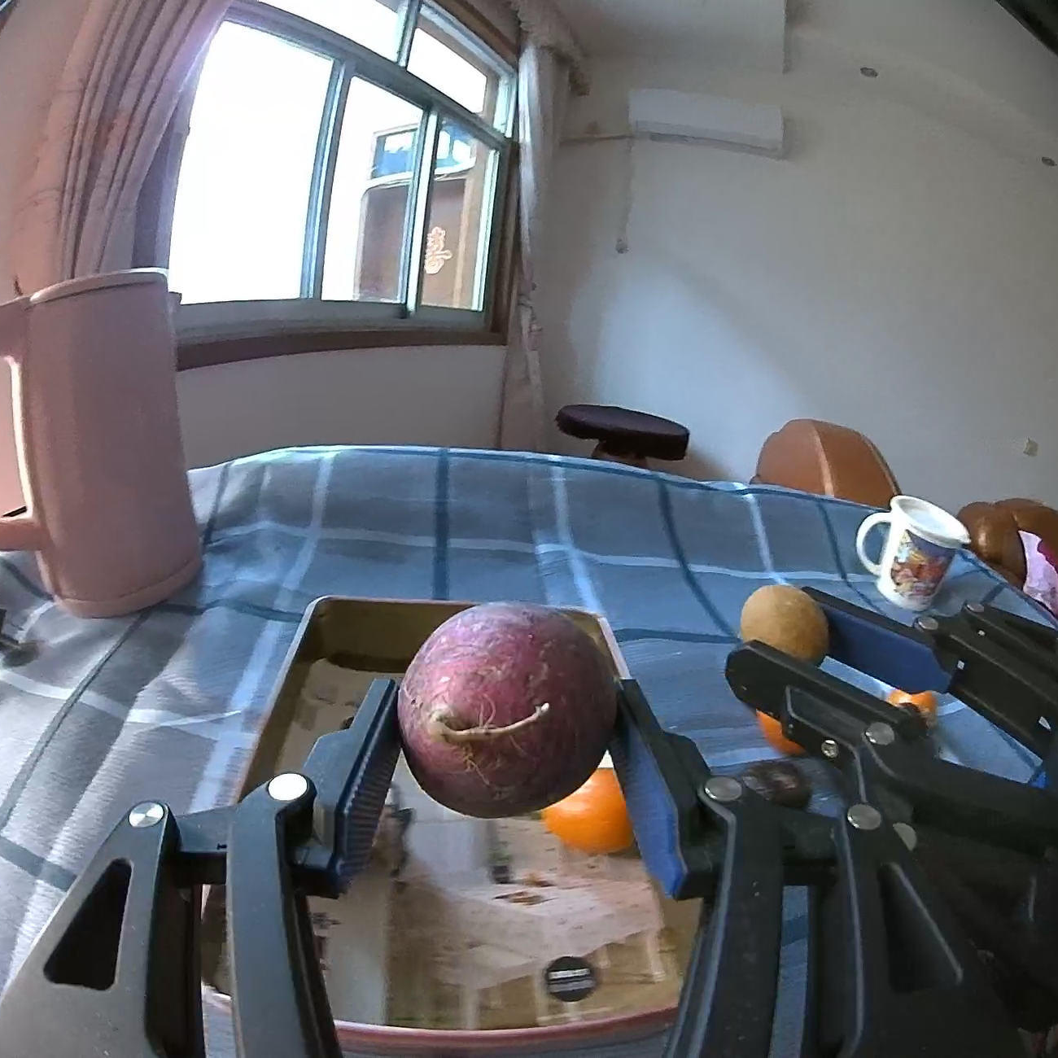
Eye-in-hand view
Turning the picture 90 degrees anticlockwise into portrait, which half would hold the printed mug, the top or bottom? top
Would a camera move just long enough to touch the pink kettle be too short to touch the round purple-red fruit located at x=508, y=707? no
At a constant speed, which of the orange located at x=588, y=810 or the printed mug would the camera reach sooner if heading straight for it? the orange
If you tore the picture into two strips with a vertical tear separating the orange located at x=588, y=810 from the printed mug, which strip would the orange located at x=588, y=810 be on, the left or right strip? left
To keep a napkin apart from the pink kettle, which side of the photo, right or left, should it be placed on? right
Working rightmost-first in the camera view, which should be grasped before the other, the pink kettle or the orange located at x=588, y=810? the orange
